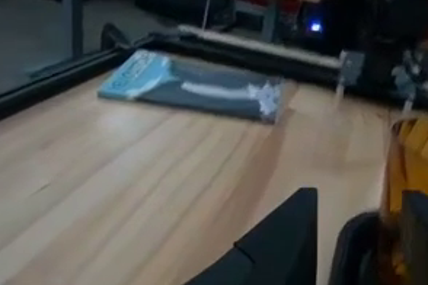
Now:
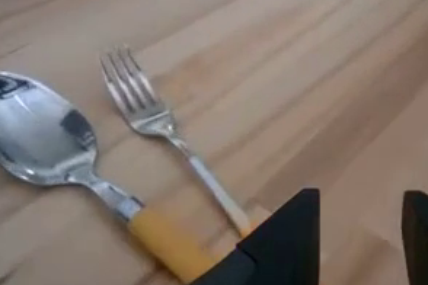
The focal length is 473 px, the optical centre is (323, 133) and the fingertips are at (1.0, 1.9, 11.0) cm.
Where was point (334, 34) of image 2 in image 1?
[163, 201]
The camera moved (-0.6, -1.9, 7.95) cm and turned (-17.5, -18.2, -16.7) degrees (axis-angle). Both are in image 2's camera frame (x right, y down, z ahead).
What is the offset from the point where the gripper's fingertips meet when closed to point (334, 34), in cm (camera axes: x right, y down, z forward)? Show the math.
In image 1: (163, 201)
Lens distortion: small
Without the rotation = (163, 201) rotated by (17.5, 18.2, 16.7) degrees = (326, 31)
Shift in x = 326 - 334 = -8 px, too small to triangulate
Depth ~ 34.6 cm
Right of the camera = (x - centre x) * depth / focal length = (334 - 323) * 34.6 / 473 = 0.8 cm
Down from the camera = (y - centre y) * depth / focal length = (34 - 133) * 34.6 / 473 = -7.2 cm
Offset = (right, down, depth) - fingertips = (0.8, -7.2, 34.6) - (1.0, 1.9, 11.0) = (-0.2, -9.1, 23.6) cm
Is that point where the fingertips would close? no
